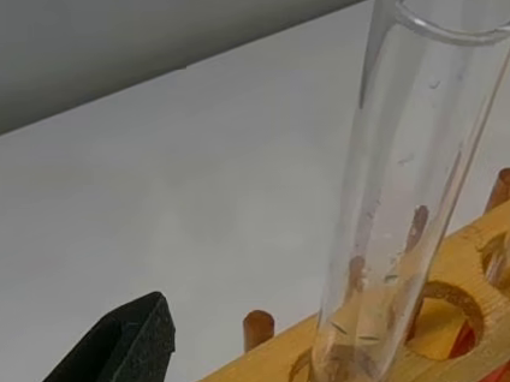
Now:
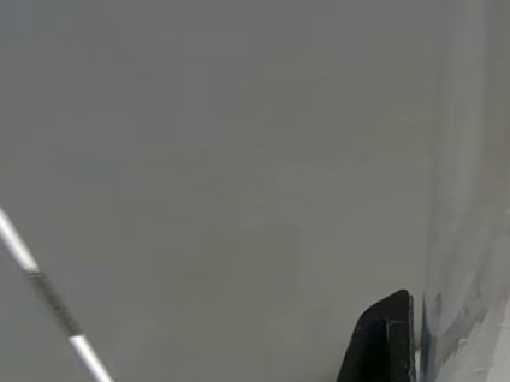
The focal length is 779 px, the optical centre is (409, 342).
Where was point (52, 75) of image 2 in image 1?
out of view
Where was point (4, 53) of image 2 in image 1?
out of view
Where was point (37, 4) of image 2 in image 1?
out of view
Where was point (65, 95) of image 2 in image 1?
out of view
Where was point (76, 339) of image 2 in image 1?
out of view
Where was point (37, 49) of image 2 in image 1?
out of view
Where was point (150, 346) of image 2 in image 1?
out of view
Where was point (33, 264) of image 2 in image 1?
out of view
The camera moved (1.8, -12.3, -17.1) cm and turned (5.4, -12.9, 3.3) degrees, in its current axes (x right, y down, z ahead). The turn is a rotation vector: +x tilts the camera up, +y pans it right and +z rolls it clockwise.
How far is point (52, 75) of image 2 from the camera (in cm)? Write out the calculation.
In image 1: out of view, so can't triangulate
Depth ≈ 29.6 cm
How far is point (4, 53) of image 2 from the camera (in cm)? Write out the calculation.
In image 1: out of view, so can't triangulate
Depth ≈ 28.1 cm
